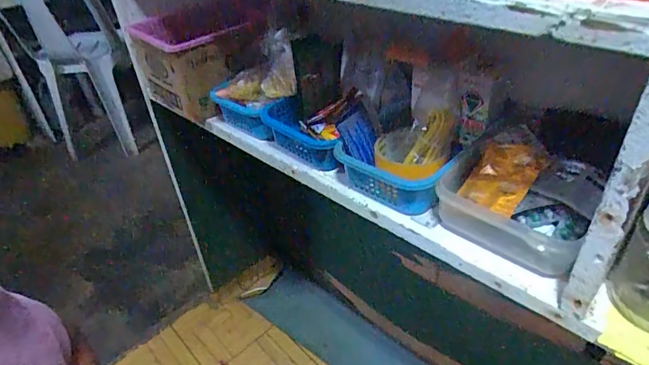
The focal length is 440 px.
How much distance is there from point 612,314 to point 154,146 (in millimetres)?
1957

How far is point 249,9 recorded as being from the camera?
19.68 inches

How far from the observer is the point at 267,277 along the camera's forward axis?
1250mm

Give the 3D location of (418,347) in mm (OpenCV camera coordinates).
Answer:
(212, 372, 985)

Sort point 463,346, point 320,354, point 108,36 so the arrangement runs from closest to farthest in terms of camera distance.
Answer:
point 463,346 < point 320,354 < point 108,36

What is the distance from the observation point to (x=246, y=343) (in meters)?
1.109

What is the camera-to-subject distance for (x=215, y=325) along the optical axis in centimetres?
114.4

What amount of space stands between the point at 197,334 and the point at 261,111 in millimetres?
785

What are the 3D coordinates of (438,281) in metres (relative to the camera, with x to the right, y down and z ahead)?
(0.220, 0.191, 0.838)

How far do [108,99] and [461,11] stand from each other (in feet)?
6.775

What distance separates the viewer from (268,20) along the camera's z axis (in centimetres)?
53.8

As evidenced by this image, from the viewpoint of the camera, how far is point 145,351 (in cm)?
112.0

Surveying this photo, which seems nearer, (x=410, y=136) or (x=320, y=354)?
(x=410, y=136)

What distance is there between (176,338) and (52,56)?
4.613 feet

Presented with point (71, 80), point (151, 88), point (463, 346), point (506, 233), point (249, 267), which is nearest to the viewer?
point (506, 233)

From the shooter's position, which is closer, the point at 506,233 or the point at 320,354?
the point at 506,233

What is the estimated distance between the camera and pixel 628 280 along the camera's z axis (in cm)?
34.2

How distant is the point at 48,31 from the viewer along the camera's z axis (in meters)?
1.714

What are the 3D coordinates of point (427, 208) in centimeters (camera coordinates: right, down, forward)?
(11.0, 2.8, 46.5)

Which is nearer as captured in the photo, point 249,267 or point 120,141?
point 249,267

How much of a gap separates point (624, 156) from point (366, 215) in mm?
275

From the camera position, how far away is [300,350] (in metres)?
1.079

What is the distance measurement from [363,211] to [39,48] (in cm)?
185.5
